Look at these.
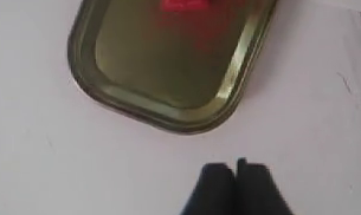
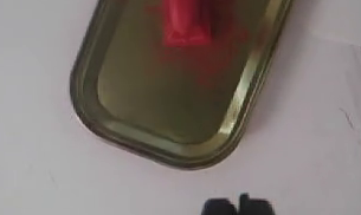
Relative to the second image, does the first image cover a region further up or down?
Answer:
down
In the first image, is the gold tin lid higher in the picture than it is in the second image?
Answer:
yes
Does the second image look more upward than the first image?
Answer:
yes
